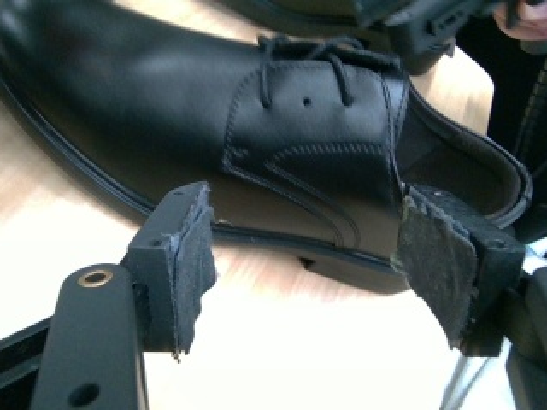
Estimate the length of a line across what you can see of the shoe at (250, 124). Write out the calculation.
Actual size ≈ 10.3 cm
Edge pixels: (215, 237), (278, 38)
Size in the image = sqrt((278 - 215)^2 + (237 - 38)^2) = 209 px
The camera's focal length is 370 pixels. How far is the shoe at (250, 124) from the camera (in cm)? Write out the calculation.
Distance from the camera = focal length * actual size / size in the image = 370 * 10.3 / 209 = 18.2 cm
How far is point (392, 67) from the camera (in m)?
0.168
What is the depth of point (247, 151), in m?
0.167
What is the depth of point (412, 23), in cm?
18.2
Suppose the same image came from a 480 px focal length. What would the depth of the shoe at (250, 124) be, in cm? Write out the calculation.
Distance from the camera = focal length * actual size / size in the image = 480 * 10.3 / 209 = 23.7 cm
